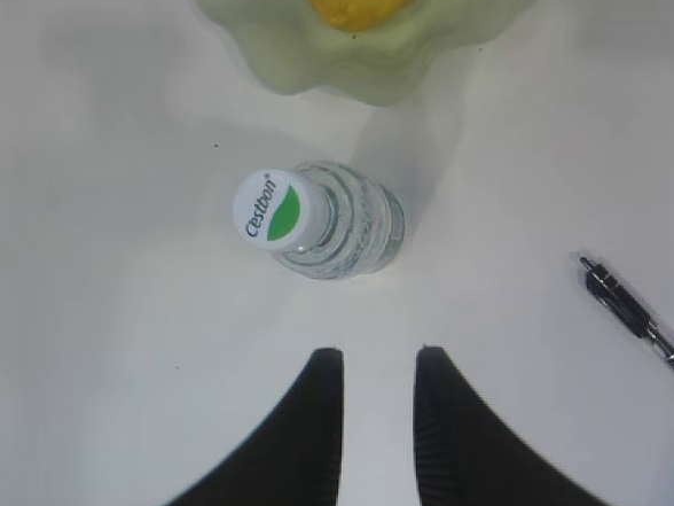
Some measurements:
**Question:** Point to a bottle, then give the depth in millimeters. If it isn't there, say "none".
**Answer:** (327, 218), 221 mm

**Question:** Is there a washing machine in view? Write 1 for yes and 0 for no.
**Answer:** 0

